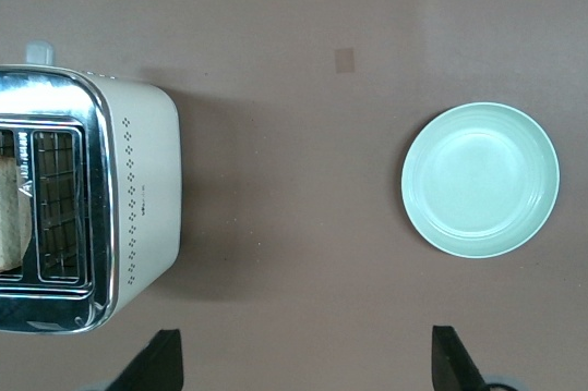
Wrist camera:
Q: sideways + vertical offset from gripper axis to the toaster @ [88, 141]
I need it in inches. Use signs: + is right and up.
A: (-8.1, 3.0)
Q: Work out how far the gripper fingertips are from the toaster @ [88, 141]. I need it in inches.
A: 12.0
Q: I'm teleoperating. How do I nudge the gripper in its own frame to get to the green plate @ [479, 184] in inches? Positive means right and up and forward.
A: (7.7, 0.8, 15.2)
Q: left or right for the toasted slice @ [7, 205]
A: left
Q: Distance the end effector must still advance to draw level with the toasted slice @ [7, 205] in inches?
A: 8.4
